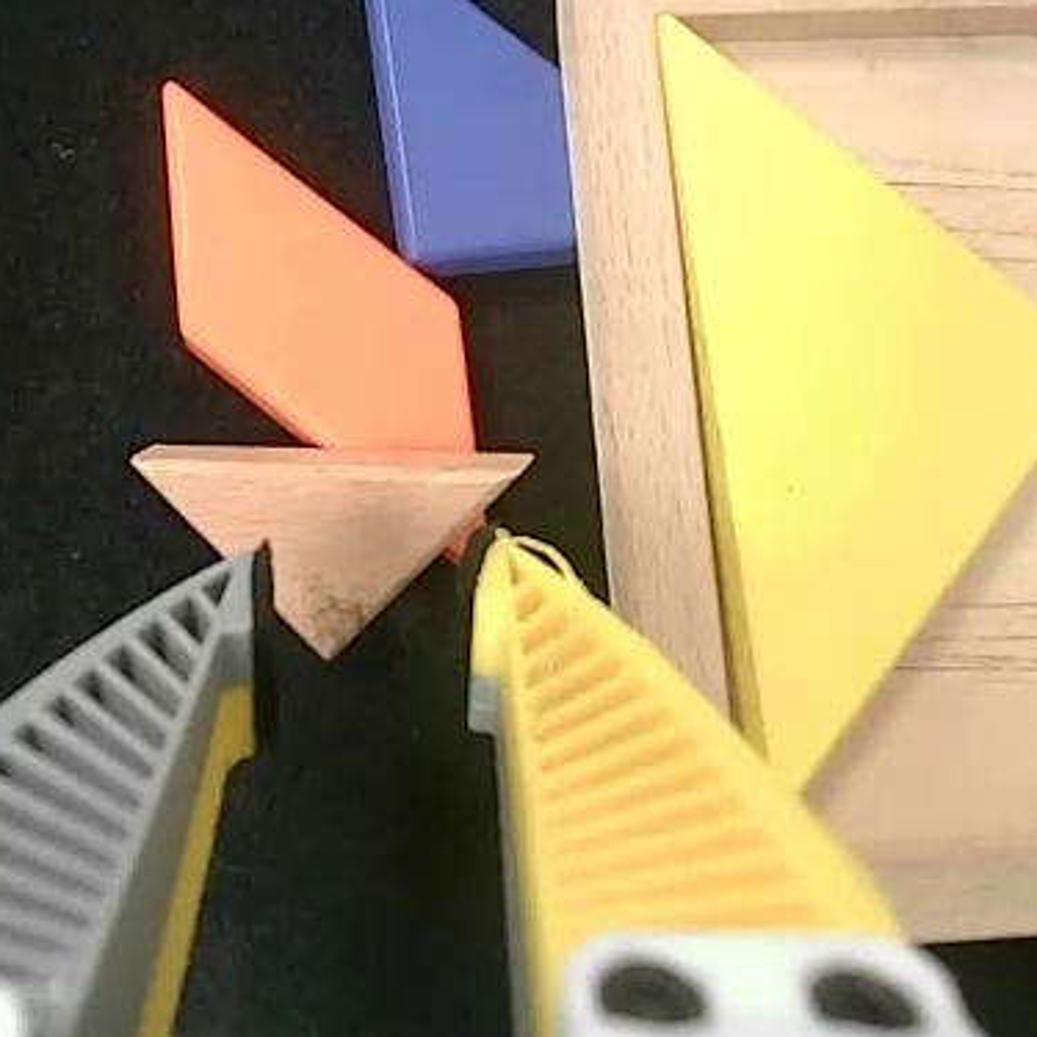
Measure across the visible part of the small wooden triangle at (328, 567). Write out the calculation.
Real size ≈ 2.5 cm
Edge pixels: (325, 656), (332, 452)
Size in pixels = √((332 - 325)² + (656 - 452)²) = 204 px
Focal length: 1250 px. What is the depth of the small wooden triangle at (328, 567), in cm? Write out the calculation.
Distance from the camera = focal length · real size / size in pixels = 1250 · 2.5 / 204 = 15.3 cm
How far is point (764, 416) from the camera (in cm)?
15.1
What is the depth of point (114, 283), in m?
0.165
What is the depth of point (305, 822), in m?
0.149
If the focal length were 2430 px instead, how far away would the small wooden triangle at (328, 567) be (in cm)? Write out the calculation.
Distance from the camera = focal length · real size / size in pixels = 2430 · 2.5 / 204 = 29.8 cm
